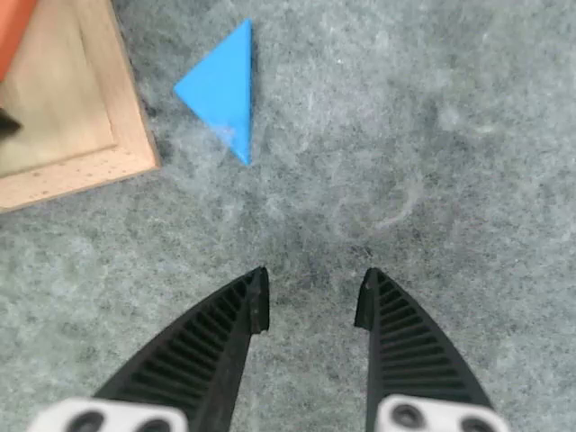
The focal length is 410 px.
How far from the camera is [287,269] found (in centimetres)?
14.6

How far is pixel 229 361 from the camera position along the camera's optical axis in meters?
0.094

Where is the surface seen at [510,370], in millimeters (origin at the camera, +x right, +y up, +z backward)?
(87, -61, -157)

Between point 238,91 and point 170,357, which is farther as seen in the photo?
point 238,91

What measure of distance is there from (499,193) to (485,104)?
33 mm

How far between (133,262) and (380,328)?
8.6 cm

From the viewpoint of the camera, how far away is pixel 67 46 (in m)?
0.133

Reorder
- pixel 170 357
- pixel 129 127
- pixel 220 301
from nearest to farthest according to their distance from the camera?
pixel 170 357
pixel 220 301
pixel 129 127

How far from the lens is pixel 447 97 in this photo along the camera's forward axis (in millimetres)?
149

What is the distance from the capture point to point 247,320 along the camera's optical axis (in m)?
0.114

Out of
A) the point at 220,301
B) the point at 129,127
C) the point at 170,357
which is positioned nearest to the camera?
the point at 170,357

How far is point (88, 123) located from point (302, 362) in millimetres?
110

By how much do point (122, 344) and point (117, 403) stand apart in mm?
73

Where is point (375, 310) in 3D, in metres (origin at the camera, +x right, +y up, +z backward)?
(0.024, -0.026, -0.109)

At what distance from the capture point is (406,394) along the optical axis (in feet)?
0.264

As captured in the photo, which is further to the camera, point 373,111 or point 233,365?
point 373,111

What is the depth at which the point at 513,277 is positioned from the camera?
0.155 m

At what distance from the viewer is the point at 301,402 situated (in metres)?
0.149

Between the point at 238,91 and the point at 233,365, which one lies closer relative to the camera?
the point at 233,365

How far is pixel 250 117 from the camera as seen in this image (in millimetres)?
139

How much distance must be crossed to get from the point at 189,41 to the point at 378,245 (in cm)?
9.7

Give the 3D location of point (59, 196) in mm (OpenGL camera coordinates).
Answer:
(-74, 5, -136)
